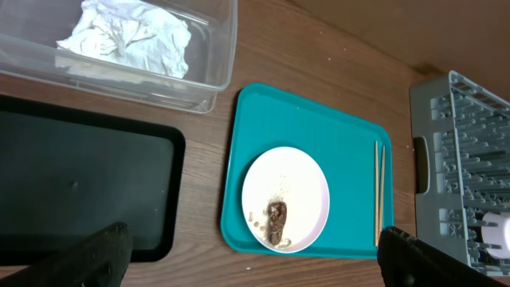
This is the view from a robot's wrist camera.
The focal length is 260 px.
| the round white plate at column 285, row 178 depth along approach from the gripper tips | 335 millimeters |
| gripper nearer the black tray at column 91, row 164 vs the teal tray at column 280, row 119 | the black tray |
| gripper lateral delta to the round white plate | right by 55 millimeters |
